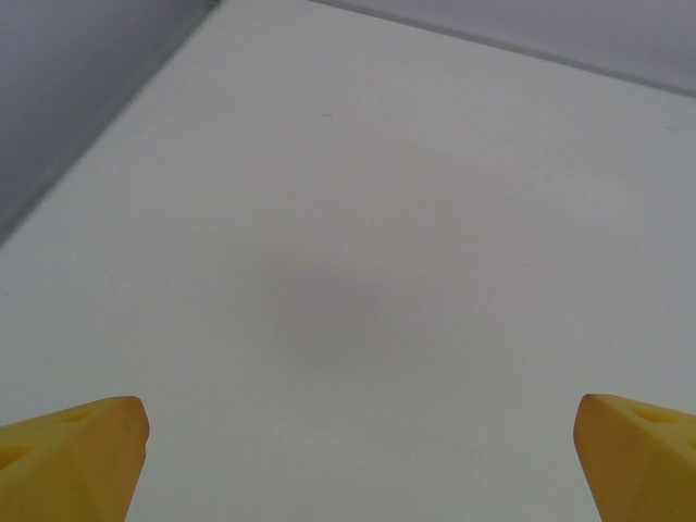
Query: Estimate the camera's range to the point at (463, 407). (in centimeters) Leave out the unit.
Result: 23.5
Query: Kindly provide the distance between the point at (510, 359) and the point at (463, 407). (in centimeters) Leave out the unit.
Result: 4.2
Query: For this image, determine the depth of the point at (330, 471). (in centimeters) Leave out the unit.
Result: 21.3
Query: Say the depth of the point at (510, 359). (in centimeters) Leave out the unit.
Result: 25.0
